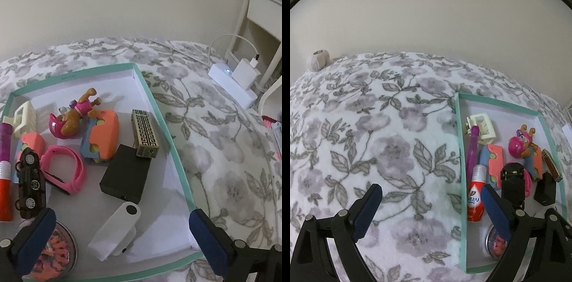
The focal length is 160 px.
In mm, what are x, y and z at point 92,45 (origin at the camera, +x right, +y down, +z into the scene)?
(-117, -259, 359)

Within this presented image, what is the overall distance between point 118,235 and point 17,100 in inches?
11.17

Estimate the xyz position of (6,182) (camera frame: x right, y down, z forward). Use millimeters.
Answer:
(-158, 44, 136)

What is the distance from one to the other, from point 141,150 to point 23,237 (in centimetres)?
12.6

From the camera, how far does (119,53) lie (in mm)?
333

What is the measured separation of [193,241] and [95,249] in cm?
10.6

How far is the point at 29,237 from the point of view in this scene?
5.7 cm

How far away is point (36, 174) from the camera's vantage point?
0.132 m

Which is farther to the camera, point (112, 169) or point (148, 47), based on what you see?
point (148, 47)

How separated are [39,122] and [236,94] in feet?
1.215

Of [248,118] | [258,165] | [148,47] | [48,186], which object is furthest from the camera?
[148,47]

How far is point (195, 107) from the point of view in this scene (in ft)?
0.855

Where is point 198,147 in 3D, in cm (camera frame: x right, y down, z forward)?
(8.1, 0.8, 21.8)

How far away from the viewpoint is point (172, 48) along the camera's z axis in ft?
1.222

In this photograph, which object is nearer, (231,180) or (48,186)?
(48,186)

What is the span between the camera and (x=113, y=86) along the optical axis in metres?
0.264

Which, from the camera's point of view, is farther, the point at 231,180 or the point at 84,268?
the point at 231,180

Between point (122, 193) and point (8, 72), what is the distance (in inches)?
17.23

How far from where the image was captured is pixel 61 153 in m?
0.186

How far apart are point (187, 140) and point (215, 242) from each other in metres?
0.166

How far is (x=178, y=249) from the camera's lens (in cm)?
14.4

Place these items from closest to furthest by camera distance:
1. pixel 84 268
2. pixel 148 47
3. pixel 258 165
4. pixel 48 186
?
pixel 84 268 → pixel 48 186 → pixel 258 165 → pixel 148 47

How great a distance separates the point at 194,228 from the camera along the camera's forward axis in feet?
0.302
